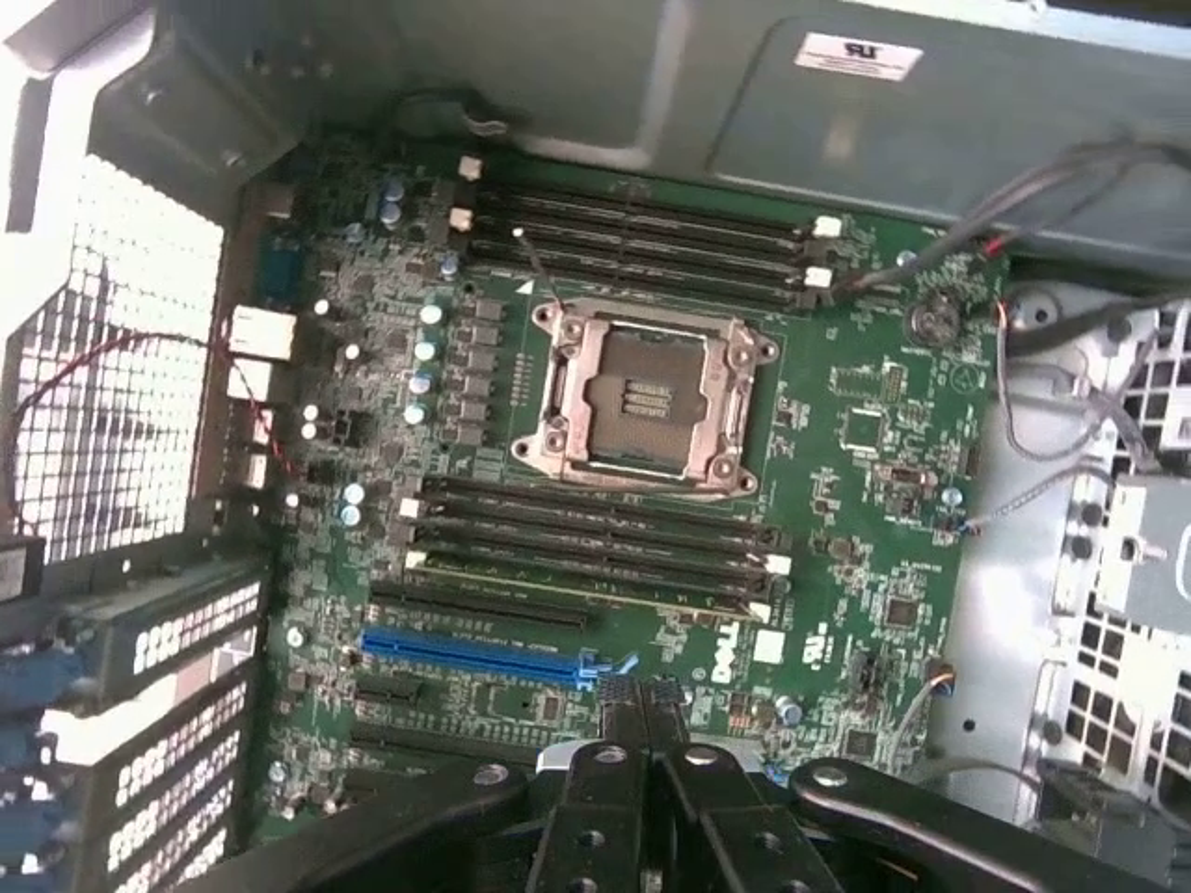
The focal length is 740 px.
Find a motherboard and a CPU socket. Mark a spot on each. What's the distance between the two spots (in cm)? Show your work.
Motherboard: pixel (605, 438), depth ≈ 30.3 cm
CPU socket: pixel (646, 395), depth ≈ 30.4 cm
Offset across the image ≈ 2.5 cm
Depth offset = 30.4 - 30.3 = 0.1 cm
Straight-line distance = sqrt(offset across the image^2 + depth offset^2) = sqrt(2.5^2 + 0.1^2) = 2.5 cm
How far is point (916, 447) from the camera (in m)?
0.309
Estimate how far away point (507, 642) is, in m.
0.308
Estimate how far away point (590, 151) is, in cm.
29.9
